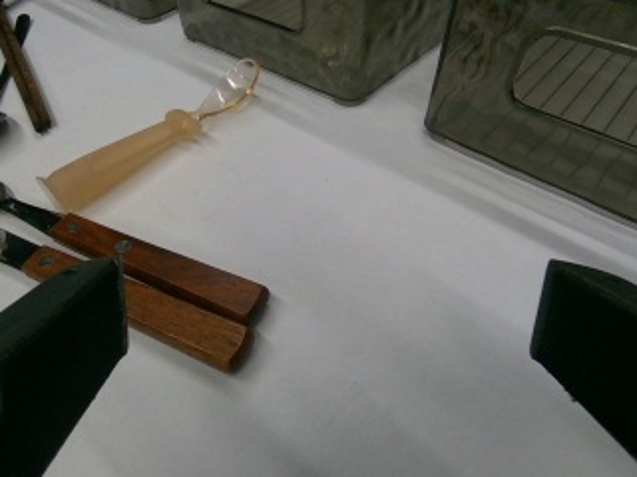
Prompt: How far does the fork at pixel (110,243) lie from the point of view of this shot, in centimetres? No need to be exact.
Response: 16 cm

Prompt: Depth order question: does the tan handle at pixel (126,152) come after the knife at pixel (146,309) going away from the camera? Yes or no?
Response: yes

Prompt: I'd like the distance from the camera to the spot at pixel (110,98). Use centimetres. No need to be exact.
Response: 25 cm

Prompt: Estimate the distance between the camera and the spot at pixel (514,438). Use centimetres. No need to be exact.
Response: 13 cm

Prompt: Which is closer: the spot at pixel (275,317), the spot at pixel (221,54)?
Response: the spot at pixel (275,317)

Prompt: Which one is more distant from the lens: the spot at pixel (277,285) or the spot at pixel (480,146)?
Response: the spot at pixel (480,146)

Prompt: Would you say the spot at pixel (582,38) sits under 11 cm away from the camera? Yes or no?
Response: no

Prompt: How far apart are the knife at pixel (146,309) and the fork at pixel (110,243) in real space, point to point, in centimetres? No need to be exact.
Response: 4 cm

